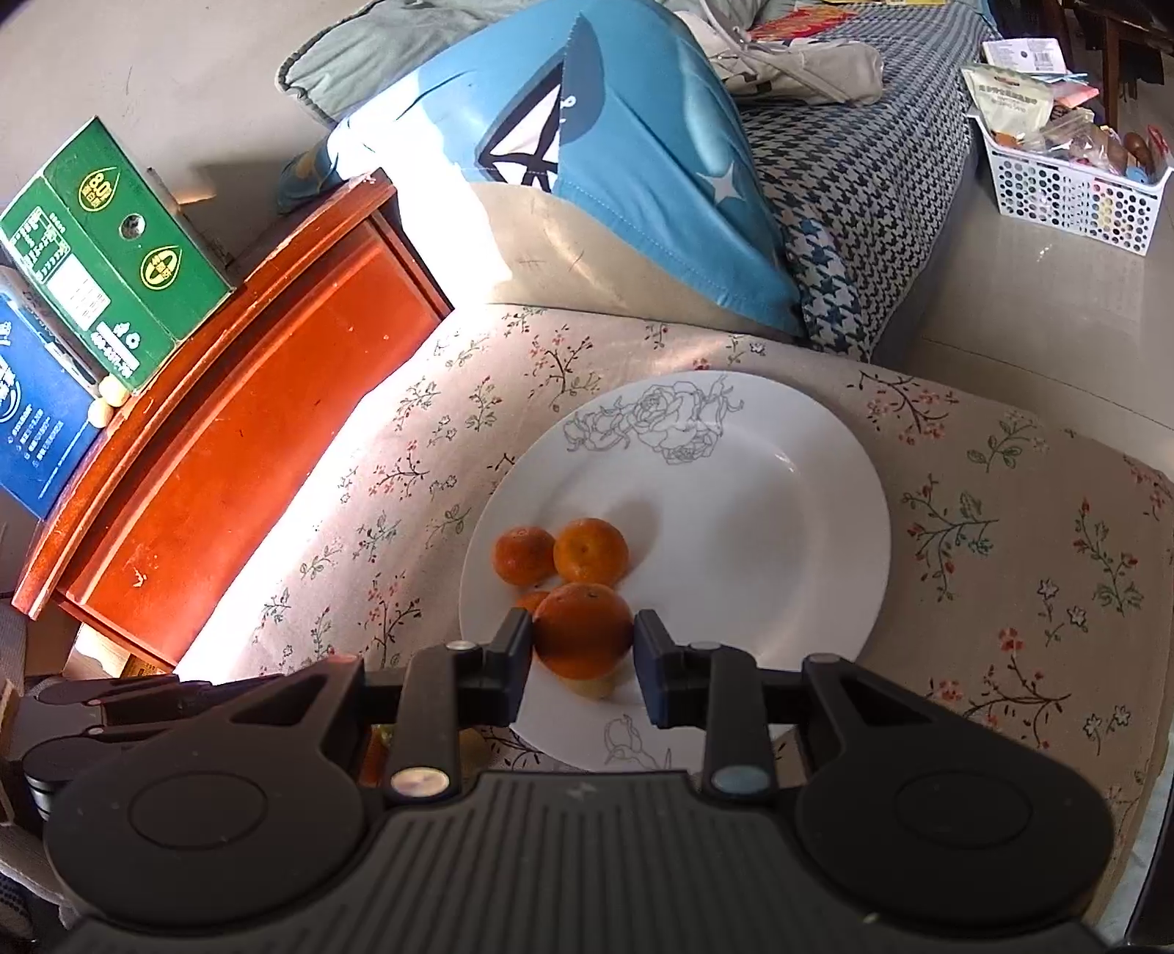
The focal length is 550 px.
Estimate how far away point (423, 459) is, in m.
0.38
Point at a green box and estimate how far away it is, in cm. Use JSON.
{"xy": [140, 256], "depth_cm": 27.0}
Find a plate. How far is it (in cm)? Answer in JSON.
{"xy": [748, 505], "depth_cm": 24.1}
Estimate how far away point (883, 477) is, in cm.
21.9
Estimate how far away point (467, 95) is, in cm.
26.3
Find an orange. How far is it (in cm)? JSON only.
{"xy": [588, 548], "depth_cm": 23.7}
